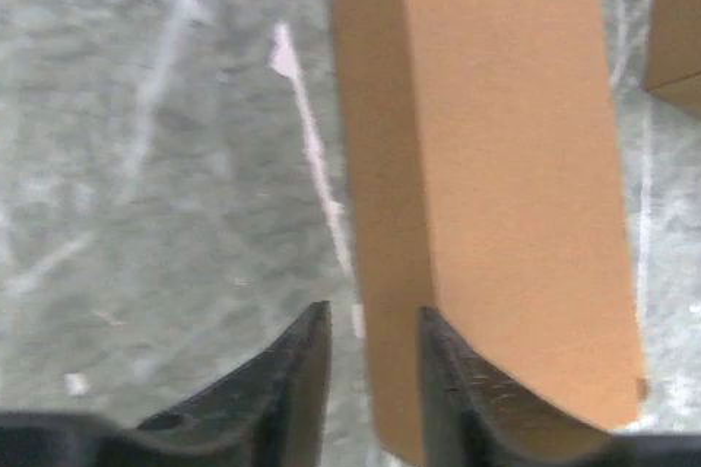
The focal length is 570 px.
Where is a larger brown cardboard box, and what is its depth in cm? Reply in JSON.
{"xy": [482, 124], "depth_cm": 19.3}
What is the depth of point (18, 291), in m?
0.173
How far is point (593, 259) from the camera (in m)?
0.215
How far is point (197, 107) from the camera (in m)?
0.202
